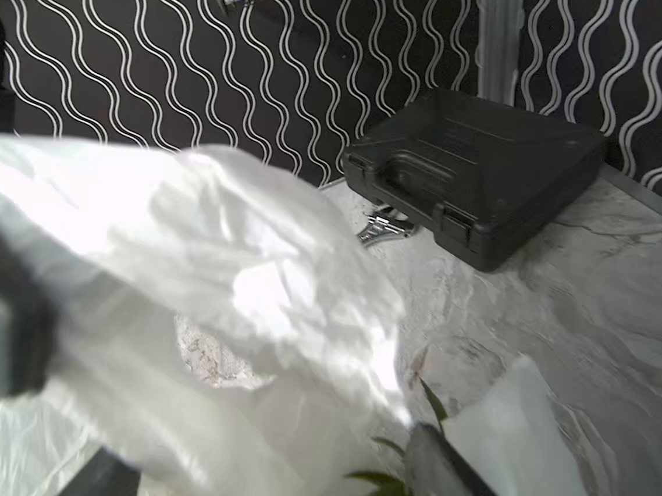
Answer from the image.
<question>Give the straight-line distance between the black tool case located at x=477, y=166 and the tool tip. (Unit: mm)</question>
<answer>Around 417 mm to the black tool case located at x=477, y=166.</answer>
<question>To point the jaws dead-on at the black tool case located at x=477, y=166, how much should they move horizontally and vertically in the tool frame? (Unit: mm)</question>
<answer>In the tool frame, pointing the fingers straight at the black tool case located at x=477, y=166 calls for a shift of 217 mm right and 46 mm down.</answer>
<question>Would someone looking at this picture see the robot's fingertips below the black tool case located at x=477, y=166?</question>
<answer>Yes.</answer>
